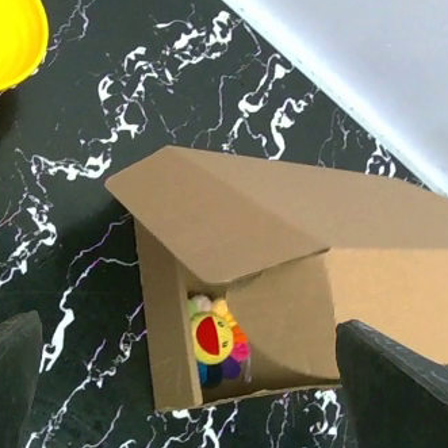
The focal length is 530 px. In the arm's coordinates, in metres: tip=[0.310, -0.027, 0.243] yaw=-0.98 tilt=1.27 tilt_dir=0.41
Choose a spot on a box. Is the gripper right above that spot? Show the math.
Box: pixel (372, 264)
Where the gripper would land: (14, 399)
Gap right in the picture ≈ 0.111 m
Gap up in the picture ≈ 0.049 m
Picture right, in the arm's axes = (cos(yaw), sin(yaw)) = (cos(-0.98), sin(-0.98)) = (0.557, -0.830)
Picture up, in the arm's axes = (-sin(yaw), cos(yaw)) = (0.830, 0.557)
Move = gap right × picture right + gap up × picture up = 0.111 × (0.557, -0.830) + 0.049 × (0.830, 0.557) = (0.102, -0.065) m
Target = tip + move = (0.310, -0.027) + (0.102, -0.065) = (0.412, -0.092) m
Length of the move = √(0.102² + (-0.065)²) = 0.121 m
Lined up (within 0.02 m)? 0.121 ≥ 0.02, so no
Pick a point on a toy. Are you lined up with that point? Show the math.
Toy: pixel (217, 336)
Where the gripper would land: (14, 399)
Gap right in the picture ≈ 0.134 m
Gap up in the picture ≈ 0.050 m
Picture right, in the arm's axes = (cos(yaw), sin(yaw)) = (cos(-0.98), sin(-0.98)) = (0.557, -0.830)
Picture up, in the arm's axes = (-sin(yaw), cos(yaw)) = (0.830, 0.557)
Move = gap right × picture right + gap up × picture up = 0.134 × (0.557, -0.830) + 0.050 × (0.830, 0.557) = (0.116, -0.083) m
Target = tip + move = (0.310, -0.027) + (0.116, -0.083) = (0.426, -0.110) m
Length of the move = √(0.116² + (-0.083)²) = 0.143 m
Lined up (within 0.02 m)? 0.143 ≥ 0.02, so no
